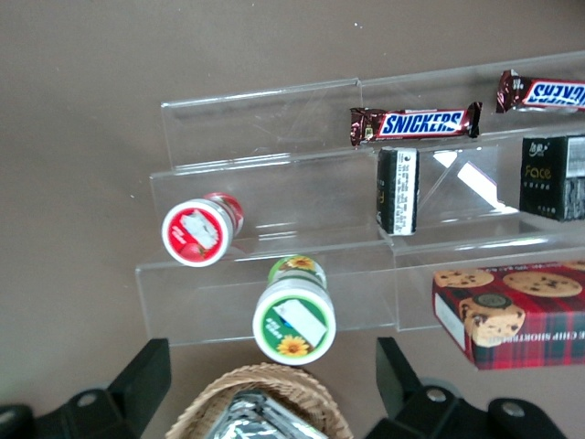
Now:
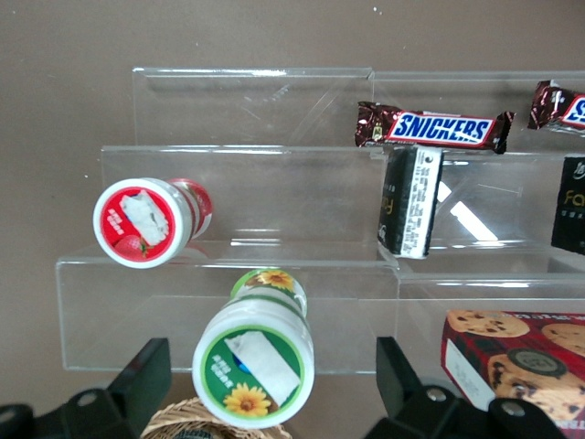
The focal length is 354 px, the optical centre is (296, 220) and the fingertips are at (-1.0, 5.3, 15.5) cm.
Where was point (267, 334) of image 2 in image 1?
[301, 301]
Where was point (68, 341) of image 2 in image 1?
[151, 326]
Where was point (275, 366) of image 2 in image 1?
[309, 321]
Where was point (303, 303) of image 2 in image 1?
[323, 278]
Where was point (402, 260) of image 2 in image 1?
[396, 237]
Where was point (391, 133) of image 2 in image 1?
[380, 132]
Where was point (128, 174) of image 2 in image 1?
[173, 194]
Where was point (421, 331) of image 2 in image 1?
[418, 290]
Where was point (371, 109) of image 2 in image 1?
[361, 113]
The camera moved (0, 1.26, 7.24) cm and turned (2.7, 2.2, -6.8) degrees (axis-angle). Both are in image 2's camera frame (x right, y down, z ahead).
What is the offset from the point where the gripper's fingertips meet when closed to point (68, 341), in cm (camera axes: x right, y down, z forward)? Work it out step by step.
Match in image 1: (151, 326)
Lens distortion: small
Corrected for the turn = (151, 326) rotated by (-2.7, -2.2, 6.8) degrees = (120, 327)
Disparity in x = 120 − 68 = 52 px
Pixels from centre = 120 − 296 = -176 px
Depth = (focal length × move right − pixels from centre × move ahead) ÷ disparity = (354 × 0 − (-176) × 7.24) ÷ 52 = (0 − (-1274.24)) ÷ 52 = 1274.24 ÷ 52 = 24.5 cm
Right of the camera ≈ -16.1 cm
Down from the camera ≈ 8.5 cm
Offset = (right, down, depth) − fingertips = (-16.1, 8.5, 24.5) − (-1.0, 5.3, 15.5) = (-15.1, 3.2, 9.0) cm
If I closed now, would that point be between the fingertips? no
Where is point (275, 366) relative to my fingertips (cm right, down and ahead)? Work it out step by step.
Match in image 1: (309, 321)
Lens distortion: small
Corrected for the turn = (309, 321) rotated by (-2.7, -2.2, 6.8) degrees = (282, 339)
Disparity in y = 339 − 366 = -27 px
Pixels from centre = 339 − 220 = 119 px
Depth = (focal length × move down − pixels from centre × move ahead) ÷ disparity = (354 × 1.26 − 119 × 7.24) ÷ (-27) = (446.04 − 861.56) ÷ (-27) = -415.52 ÷ (-27) = 15.4 cm
Right of the camera = (x − centre x) × depth ÷ focal length = (275 − 296) × 15.4 ÷ 354 = -0.9 cm
Down from the camera = (y − centre y) × depth ÷ focal length = (366 − 220) × 15.4 ÷ 354 = 6.4 cm
Offset = (right, down, depth) − fingertips = (-0.9, 6.4, 15.4) − (-1.0, 5.3, 15.5) = (0.1, 1.1, -0.1) cm
If I closed now, would that point be between the fingertips? maybe
